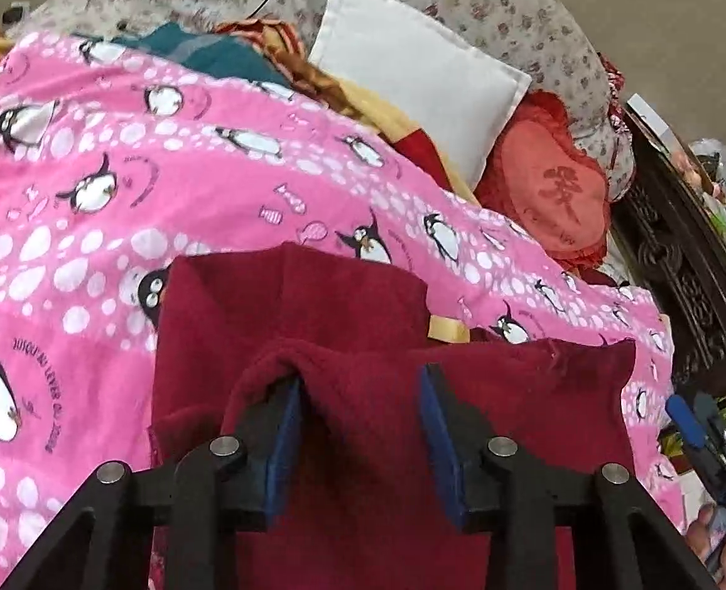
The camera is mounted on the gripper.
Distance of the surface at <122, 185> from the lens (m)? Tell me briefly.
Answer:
Roughly 0.186 m.
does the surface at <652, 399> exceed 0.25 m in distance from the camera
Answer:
yes
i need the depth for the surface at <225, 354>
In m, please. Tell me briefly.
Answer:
Depth: 0.156 m.
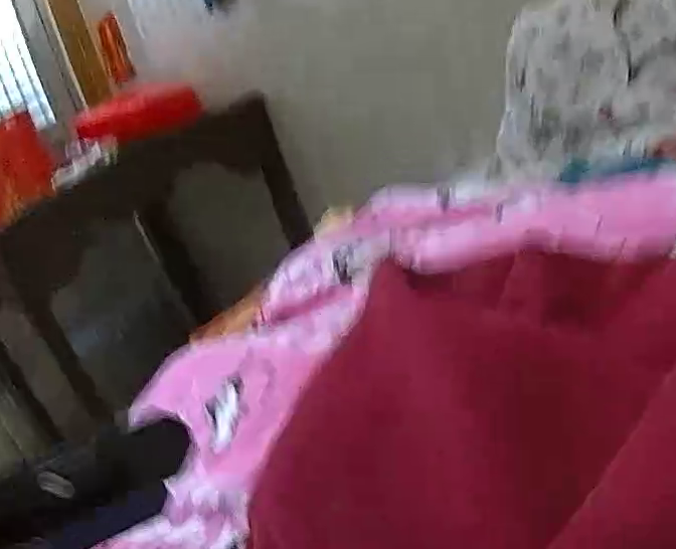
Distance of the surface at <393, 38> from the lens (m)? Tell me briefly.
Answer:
Roughly 1.344 m.
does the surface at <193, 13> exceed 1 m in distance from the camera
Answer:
yes
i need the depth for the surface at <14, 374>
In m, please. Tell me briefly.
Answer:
Depth: 1.971 m.
